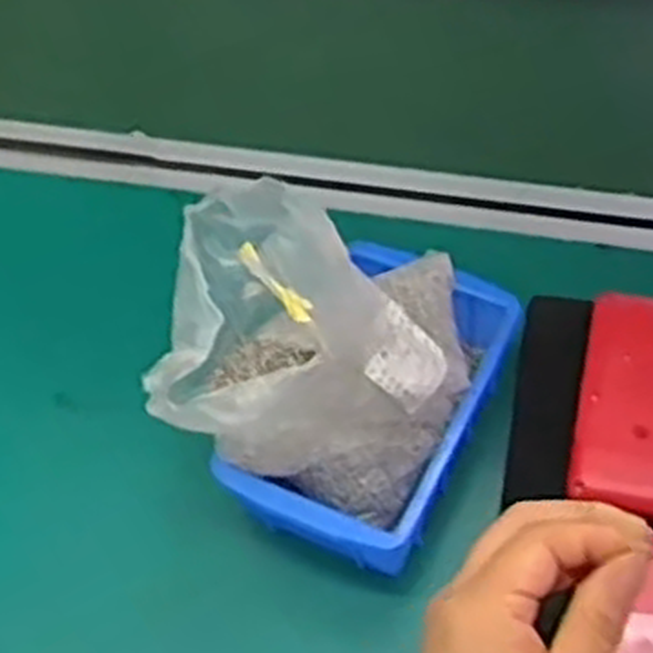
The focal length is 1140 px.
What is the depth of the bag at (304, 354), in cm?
49.2
